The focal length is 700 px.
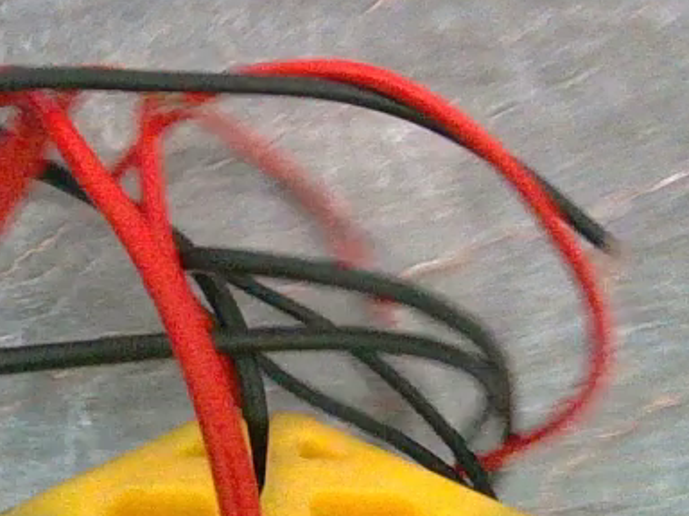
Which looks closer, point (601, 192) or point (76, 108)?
point (76, 108)

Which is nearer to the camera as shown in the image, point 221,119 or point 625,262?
point 221,119

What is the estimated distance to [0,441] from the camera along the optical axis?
14.0 centimetres

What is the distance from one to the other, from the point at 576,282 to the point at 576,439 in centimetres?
3.6

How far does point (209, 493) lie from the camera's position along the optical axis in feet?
0.234

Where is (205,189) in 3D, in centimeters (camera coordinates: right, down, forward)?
(-3.1, -1.5, 15.2)

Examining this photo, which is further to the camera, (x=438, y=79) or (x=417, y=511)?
(x=438, y=79)

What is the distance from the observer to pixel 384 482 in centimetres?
7.5

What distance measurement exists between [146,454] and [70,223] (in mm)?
81

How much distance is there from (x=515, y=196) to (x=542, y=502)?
0.228ft

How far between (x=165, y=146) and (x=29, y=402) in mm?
61

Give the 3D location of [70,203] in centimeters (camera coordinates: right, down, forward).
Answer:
(-5.9, -1.2, 14.5)

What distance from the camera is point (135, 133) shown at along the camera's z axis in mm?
148

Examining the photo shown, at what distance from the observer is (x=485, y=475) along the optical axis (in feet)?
0.524

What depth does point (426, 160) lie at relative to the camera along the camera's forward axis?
0.166 metres

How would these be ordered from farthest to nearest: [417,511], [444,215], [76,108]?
1. [444,215]
2. [76,108]
3. [417,511]

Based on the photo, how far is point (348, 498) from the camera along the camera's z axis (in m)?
0.074

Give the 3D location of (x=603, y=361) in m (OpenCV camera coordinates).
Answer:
(0.060, 0.024, 0.174)

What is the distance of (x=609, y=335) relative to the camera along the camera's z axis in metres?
0.175

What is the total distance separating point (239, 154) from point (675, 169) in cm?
10.9

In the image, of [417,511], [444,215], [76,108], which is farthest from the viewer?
[444,215]

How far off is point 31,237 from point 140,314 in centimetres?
2.8

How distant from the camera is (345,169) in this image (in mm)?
160
